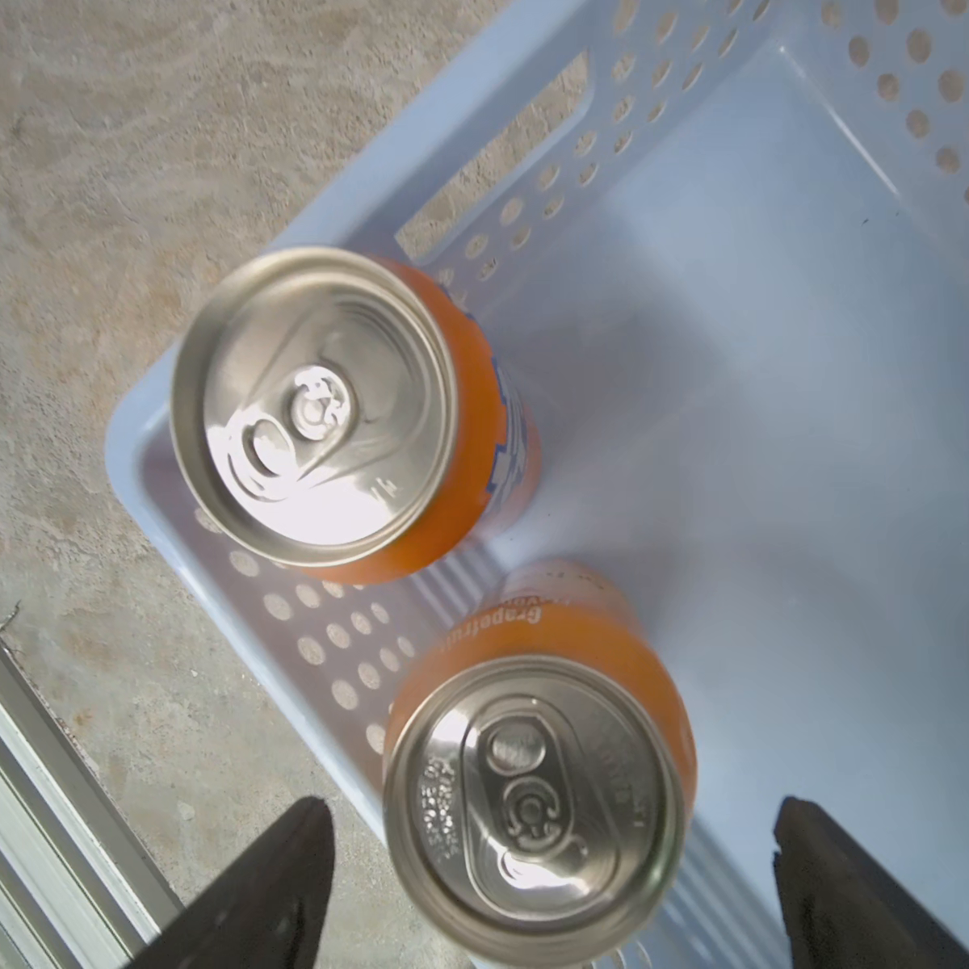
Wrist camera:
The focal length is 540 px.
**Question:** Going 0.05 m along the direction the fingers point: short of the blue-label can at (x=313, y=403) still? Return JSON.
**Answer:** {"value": false}

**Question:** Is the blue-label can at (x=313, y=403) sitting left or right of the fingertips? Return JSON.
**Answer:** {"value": "left"}

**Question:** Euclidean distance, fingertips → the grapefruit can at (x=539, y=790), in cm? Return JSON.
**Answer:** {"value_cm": 0.6}

